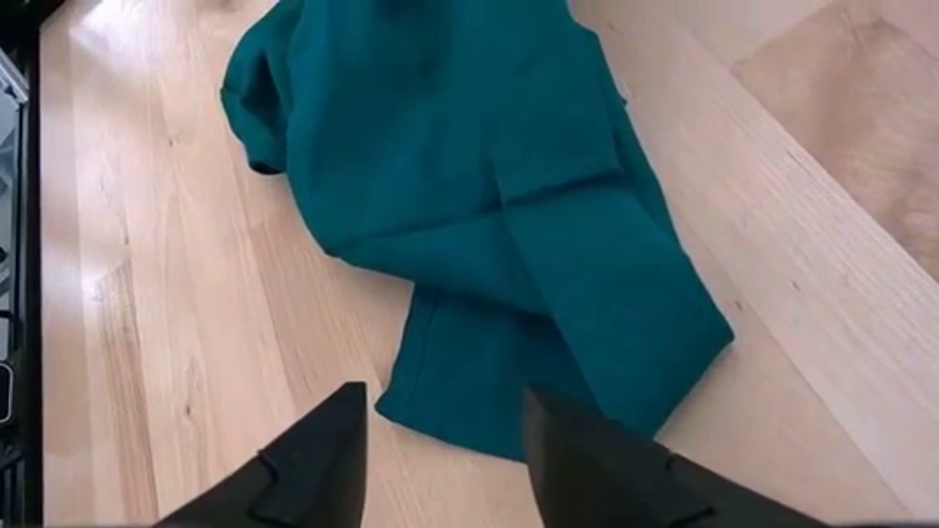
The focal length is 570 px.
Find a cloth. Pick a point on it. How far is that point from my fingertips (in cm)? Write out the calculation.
Where the fingertips would meet: pixel (455, 409), depth ≈ 10.9 cm
Cloth: pixel (418, 76), depth ≈ 25.8 cm
Ahead = object depth − fingertip depth = 25.8 − 10.9 = 14.9 cm
Right of the fingertips ≈ -0.2 cm
Down from the fingertips ≈ -12.6 cm
Total distance = √(ahead² + right² + down²) = √(14.9² + (-0.2)² + (-12.6)²) = 19.5 cm
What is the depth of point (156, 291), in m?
0.351
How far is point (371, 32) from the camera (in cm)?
25.6
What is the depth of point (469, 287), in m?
0.233
